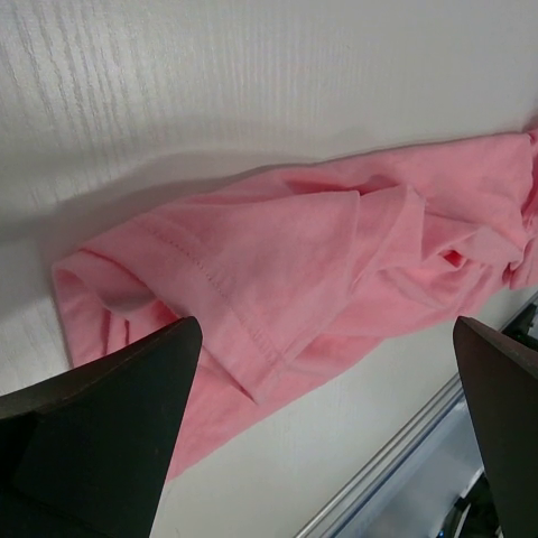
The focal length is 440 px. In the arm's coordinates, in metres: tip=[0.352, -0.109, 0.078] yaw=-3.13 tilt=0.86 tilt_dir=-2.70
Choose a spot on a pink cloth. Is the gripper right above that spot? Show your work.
Pink cloth: at (300, 266)
Spot straight below the gripper: (251, 282)
Offset right in the picture: about 0.024 m
Offset up in the picture: about -0.003 m
Picture right, in the arm's axes = (cos(yaw), sin(yaw)) = (cos(-3.13), sin(-3.13)) = (-1.000, -0.012)
Picture up, in the arm's axes = (-sin(yaw), cos(yaw)) = (0.012, -1.000)
Move = offset right * picture right + offset up * picture up = 0.024 * (-1.000, -0.012) + (-0.003) * (0.012, -1.000) = (-0.024, 0.003) m
New position = tip + move = (0.352, -0.109) + (-0.024, 0.003) = (0.328, -0.106) m
Distance to move = sqrt((-0.024)^2 + 0.003^2) = 0.024 m
Lined up (within 0.02 m)? 0.024 >= 0.02, so no
